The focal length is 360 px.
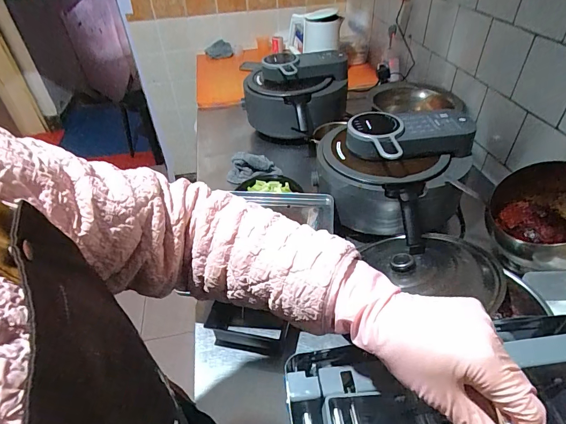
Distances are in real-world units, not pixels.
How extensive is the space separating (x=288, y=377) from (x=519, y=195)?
0.733m

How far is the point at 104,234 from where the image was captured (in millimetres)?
276

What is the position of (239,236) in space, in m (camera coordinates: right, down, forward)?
(-0.039, 0.022, 0.324)

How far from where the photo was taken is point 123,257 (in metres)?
0.295

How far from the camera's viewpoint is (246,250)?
31.5cm

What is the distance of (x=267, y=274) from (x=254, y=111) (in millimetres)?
920

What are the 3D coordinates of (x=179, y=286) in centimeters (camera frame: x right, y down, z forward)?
(-10.7, 7.7, 37.2)

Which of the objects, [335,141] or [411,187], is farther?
[335,141]

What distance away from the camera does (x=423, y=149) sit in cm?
76.7

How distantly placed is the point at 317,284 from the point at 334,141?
630 mm

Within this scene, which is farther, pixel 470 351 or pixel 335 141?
pixel 335 141

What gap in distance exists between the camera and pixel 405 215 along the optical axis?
74.3 centimetres

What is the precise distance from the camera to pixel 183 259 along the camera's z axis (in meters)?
0.348

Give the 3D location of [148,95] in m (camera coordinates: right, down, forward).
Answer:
(-0.795, -0.690, 2.131)

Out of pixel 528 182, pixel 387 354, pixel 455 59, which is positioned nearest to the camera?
pixel 387 354

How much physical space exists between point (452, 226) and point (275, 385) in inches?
21.88

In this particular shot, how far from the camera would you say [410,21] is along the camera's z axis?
1.276 metres

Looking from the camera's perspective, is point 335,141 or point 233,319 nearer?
point 233,319

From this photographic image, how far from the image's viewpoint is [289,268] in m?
0.294

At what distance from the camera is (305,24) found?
1.315 m

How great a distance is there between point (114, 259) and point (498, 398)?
0.289 metres

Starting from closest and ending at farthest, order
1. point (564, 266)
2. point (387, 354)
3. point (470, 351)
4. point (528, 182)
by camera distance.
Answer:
point (470, 351)
point (387, 354)
point (564, 266)
point (528, 182)

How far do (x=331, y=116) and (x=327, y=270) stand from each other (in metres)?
0.949
